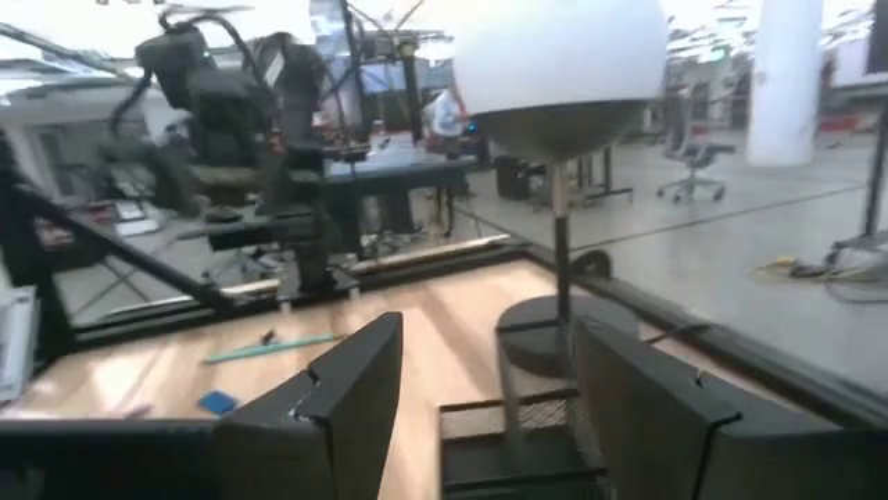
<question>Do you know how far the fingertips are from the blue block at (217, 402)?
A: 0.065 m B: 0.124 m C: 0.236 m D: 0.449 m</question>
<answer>D: 0.449 m</answer>
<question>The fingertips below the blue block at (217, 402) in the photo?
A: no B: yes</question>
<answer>A: no</answer>
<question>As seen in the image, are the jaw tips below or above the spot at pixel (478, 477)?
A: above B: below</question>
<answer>A: above</answer>
